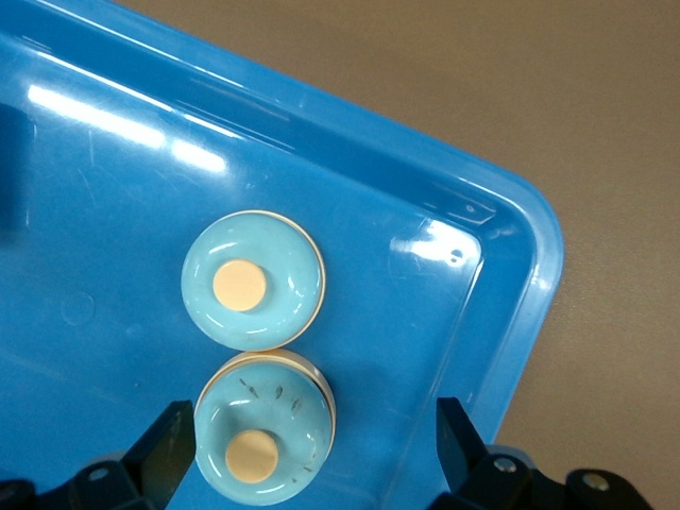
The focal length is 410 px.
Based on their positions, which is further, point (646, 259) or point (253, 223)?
point (646, 259)

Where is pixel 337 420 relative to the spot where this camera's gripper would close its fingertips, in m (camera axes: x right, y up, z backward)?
(0.008, -0.018, -0.032)

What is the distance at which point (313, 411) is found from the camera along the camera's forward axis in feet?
0.541

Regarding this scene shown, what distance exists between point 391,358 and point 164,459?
4.23 inches

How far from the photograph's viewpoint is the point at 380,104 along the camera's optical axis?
0.661ft

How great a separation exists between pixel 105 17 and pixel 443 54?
0.496 feet

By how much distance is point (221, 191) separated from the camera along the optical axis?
0.647ft

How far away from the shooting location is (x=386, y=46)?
0.661ft

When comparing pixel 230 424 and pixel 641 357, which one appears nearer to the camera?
pixel 230 424

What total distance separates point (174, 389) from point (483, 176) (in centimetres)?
17.1

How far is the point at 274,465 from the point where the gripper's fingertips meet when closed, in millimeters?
26

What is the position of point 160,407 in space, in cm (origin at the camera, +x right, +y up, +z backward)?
(-8.7, -7.2, -19.6)

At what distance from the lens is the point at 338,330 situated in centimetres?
19.7

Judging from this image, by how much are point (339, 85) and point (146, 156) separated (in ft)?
0.328

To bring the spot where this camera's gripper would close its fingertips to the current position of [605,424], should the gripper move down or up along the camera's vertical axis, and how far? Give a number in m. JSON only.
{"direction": "down", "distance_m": 0.023}

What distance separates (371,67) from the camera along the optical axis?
201 millimetres

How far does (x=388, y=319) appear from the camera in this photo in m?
0.197

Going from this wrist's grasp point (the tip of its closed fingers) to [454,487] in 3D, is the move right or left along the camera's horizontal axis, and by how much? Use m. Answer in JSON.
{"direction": "right", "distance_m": 0.045}

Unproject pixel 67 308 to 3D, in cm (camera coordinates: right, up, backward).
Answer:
(-13.2, -2.5, -19.5)

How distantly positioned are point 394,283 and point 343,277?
0.081 ft

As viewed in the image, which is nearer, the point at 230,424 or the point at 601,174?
the point at 230,424

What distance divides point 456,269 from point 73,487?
6.44 inches

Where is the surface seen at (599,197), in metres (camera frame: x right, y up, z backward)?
(0.128, 0.030, -0.202)

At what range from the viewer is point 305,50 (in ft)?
0.660

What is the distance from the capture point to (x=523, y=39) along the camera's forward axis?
0.203 m
